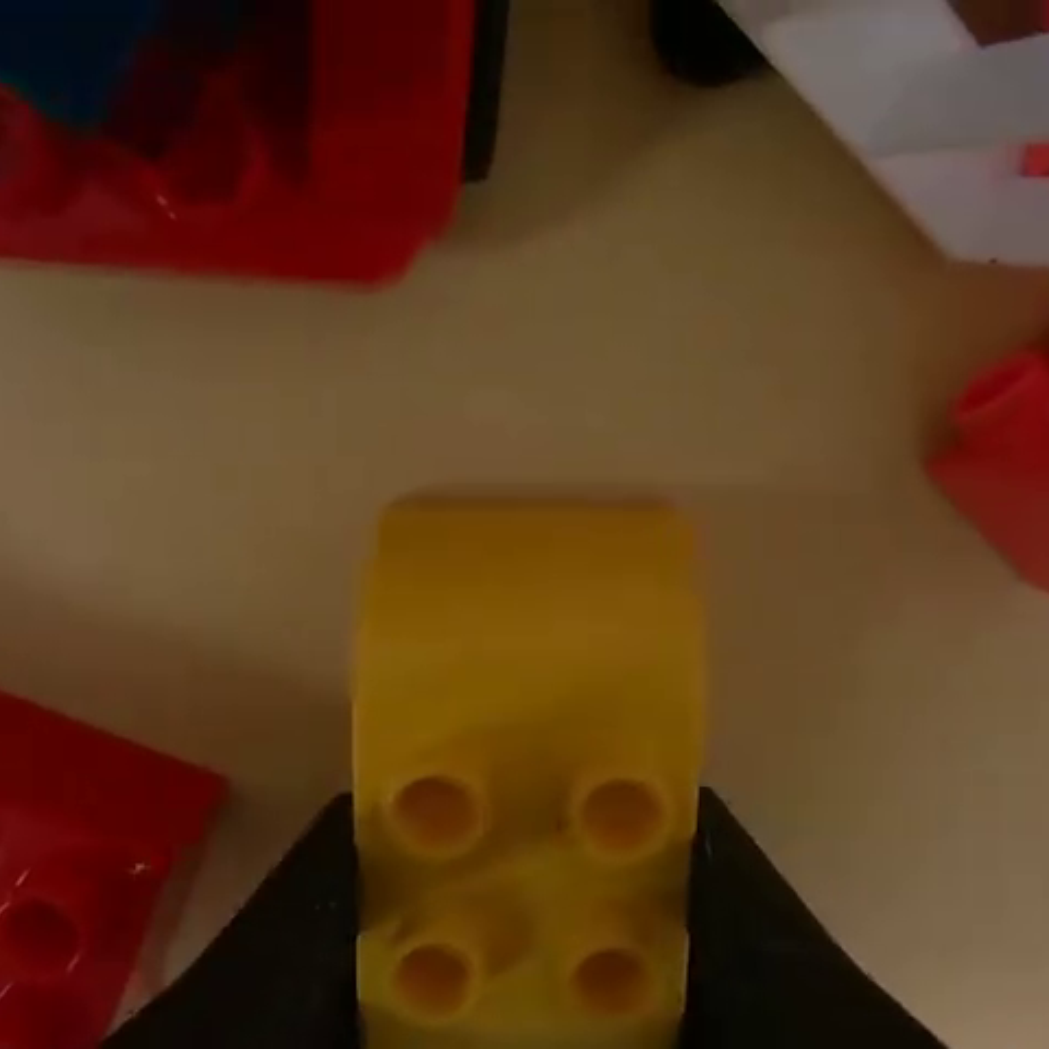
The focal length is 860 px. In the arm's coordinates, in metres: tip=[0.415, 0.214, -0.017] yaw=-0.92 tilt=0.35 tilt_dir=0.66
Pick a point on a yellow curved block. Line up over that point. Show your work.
Yellow curved block: at (529, 704)
Going straight down, the gripper lands at: (506, 842)
Gap right in the image ≈ 0.002 m
Gap up in the image ≈ 0.021 m
Image right, in the arm's axes = (cos(yaw), sin(yaw)) = (cos(-0.92), sin(-0.92)) = (0.606, -0.796)
Image up, in the arm's axes = (-sin(yaw), cos(yaw)) = (0.796, 0.606)
Move = gap right × image right + gap up × image up = 0.002 × (0.606, -0.796) + 0.021 × (0.796, 0.606) = (0.018, 0.011) m
Goal = tip + move = (0.415, 0.214) + (0.018, 0.011) = (0.433, 0.225) m
Length of the move = √(0.018² + 0.011²) = 0.021 m
Lined up before moving (within 0.02 m)? 0.021 ≥ 0.02, so no
